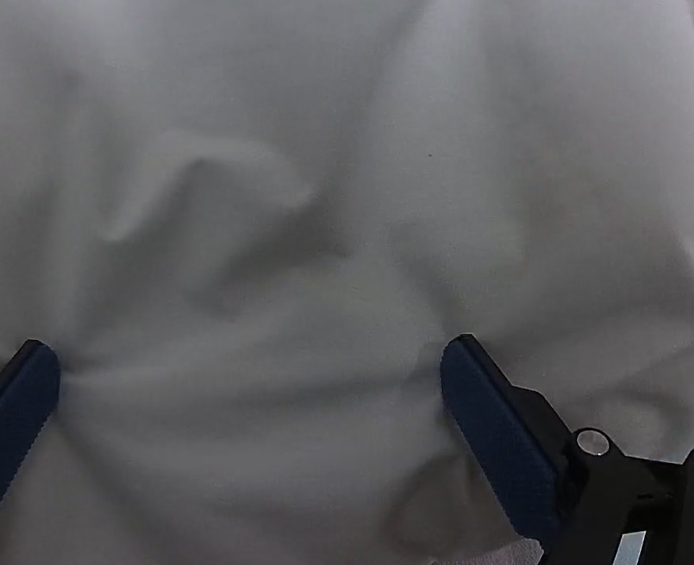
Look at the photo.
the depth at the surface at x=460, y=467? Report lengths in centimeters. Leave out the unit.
11.7
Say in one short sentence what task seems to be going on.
The gripper seems to be handling a large piece of pale fabric.
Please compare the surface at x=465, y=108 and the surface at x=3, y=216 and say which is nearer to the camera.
surface at x=3, y=216
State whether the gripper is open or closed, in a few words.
It is open.
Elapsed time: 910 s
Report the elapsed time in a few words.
910 s
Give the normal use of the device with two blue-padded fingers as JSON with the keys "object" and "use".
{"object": "gripper", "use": "grasping and holding things"}
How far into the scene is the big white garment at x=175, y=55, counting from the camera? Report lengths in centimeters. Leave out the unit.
10.8
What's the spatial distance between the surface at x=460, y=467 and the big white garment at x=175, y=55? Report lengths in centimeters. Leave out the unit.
13.1
